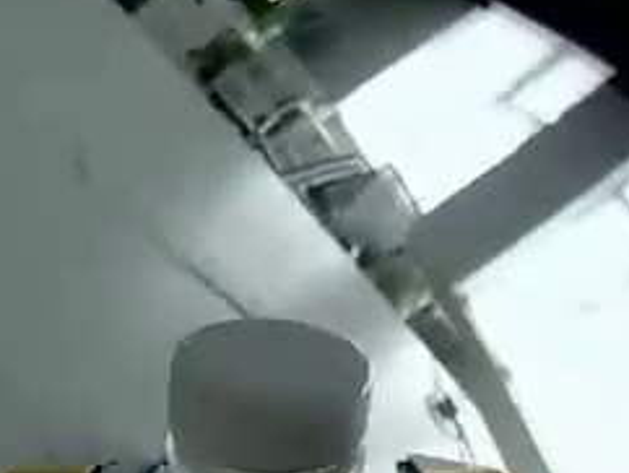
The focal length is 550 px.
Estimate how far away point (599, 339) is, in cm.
223.4
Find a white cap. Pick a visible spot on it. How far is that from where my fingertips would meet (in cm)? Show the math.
Where the fingertips would meet: at (228, 447), depth: about 12.4 cm
White cap: at (269, 396), depth: about 9.0 cm
Forward = object depth - fingertip depth = 9.0 - 12.4 = -3.4 cm
Right of the fingertips: about 0.7 cm
Down from the fingertips: about -2.3 cm
Distance = sqrt(forward^2 + right^2 + down^2) = sqrt((-3.4)^2 + 0.7^2 + (-2.3)^2) = 4.2 cm
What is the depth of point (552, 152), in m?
3.075
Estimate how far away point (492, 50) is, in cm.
401.2
